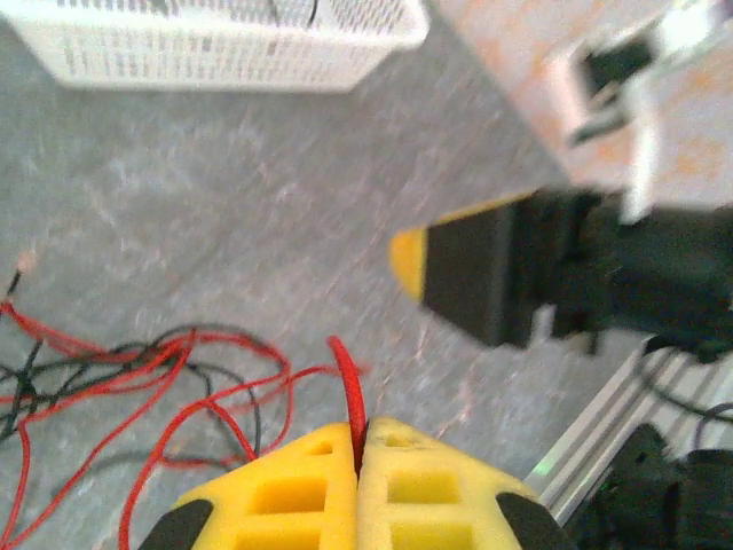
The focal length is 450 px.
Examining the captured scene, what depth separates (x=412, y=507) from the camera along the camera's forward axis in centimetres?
6.0

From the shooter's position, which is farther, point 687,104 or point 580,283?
point 687,104

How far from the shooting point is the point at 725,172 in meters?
0.498

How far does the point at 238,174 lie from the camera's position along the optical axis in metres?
0.401

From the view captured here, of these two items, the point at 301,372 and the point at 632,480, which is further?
the point at 632,480

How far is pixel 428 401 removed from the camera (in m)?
0.386

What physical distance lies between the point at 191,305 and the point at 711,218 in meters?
0.319

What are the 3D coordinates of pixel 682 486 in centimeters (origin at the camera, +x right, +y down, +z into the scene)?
(23.9, 15.7, 33.3)

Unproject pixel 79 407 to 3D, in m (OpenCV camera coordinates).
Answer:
(-0.186, 0.087, 0.294)

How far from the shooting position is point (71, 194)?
343 millimetres

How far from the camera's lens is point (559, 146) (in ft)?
2.065

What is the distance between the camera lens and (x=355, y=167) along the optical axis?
1.485ft

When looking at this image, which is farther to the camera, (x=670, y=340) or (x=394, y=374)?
(x=394, y=374)

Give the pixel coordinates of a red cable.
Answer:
(347,383)

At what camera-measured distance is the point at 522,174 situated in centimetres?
54.2

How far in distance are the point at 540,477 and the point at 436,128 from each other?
0.374 meters

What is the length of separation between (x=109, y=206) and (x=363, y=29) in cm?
30.6

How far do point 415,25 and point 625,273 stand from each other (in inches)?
12.94
